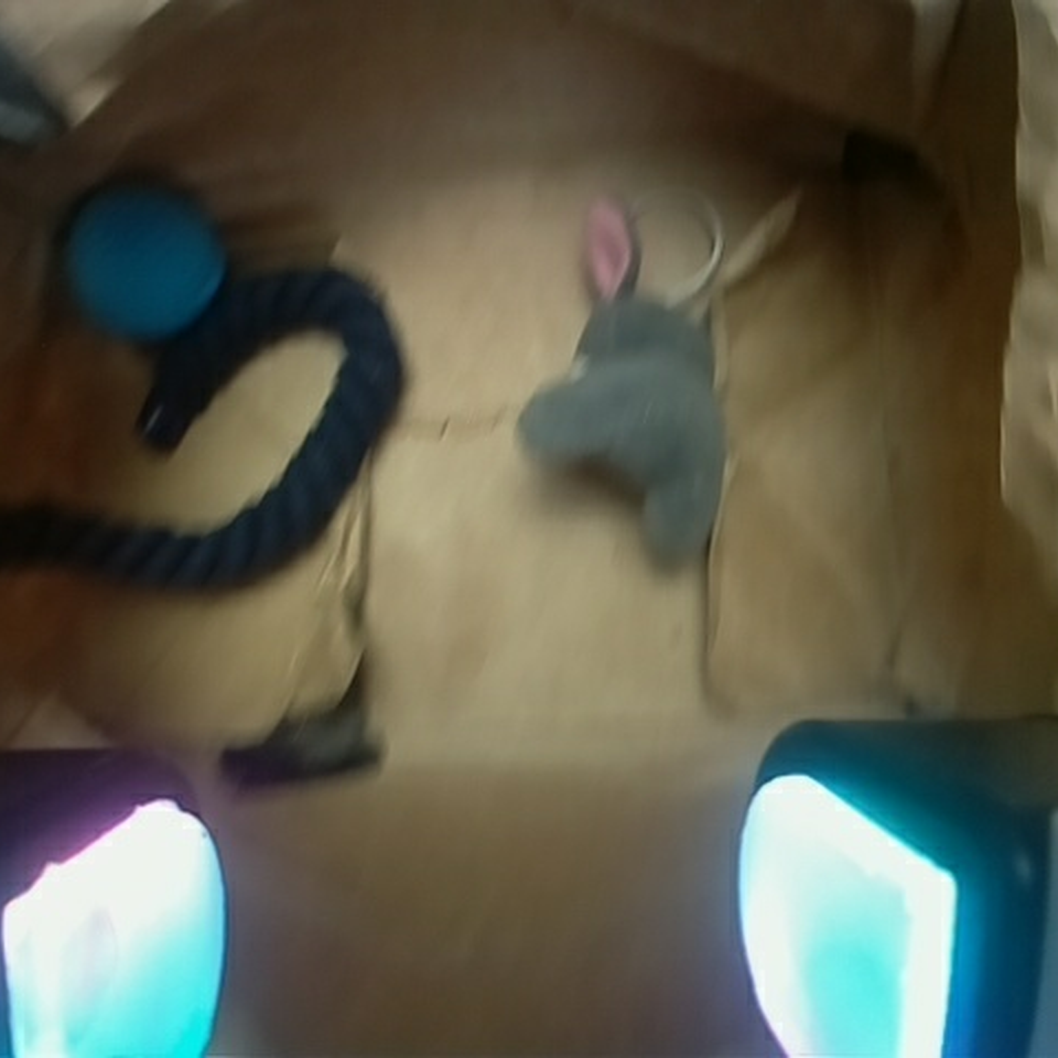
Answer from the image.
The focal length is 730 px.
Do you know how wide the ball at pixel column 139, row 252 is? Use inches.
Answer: 1.6in
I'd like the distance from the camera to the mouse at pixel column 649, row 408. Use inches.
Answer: 6.8in
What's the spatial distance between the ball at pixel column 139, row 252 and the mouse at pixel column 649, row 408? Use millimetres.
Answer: 141mm
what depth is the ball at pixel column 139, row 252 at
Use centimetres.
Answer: 19.3cm
